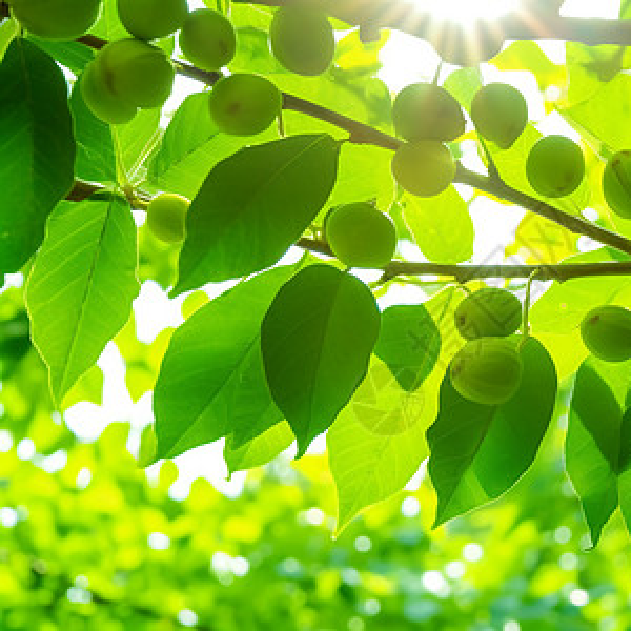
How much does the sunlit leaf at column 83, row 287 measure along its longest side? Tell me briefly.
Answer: Somewhere around 9.4 cm.
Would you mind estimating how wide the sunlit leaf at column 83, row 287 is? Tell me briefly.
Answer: Around 4.8 cm across.
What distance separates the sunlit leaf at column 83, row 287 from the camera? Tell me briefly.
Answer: About 64.8 cm from the camera.
